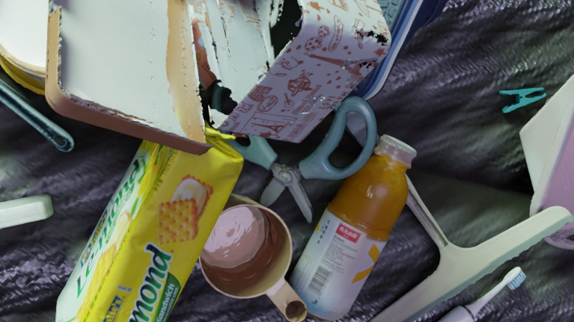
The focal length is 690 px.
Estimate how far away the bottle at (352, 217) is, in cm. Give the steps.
Opposite edges: (401, 141), (310, 315)
Actual size: about 19.4 cm
Size in the image = sqrt((401 - 310)^2 + (315 - 141)^2) = 196 px
Distance from the camera = focal length * actual size / size in the image = 690 * 19.4 / 196 = 68.3 cm
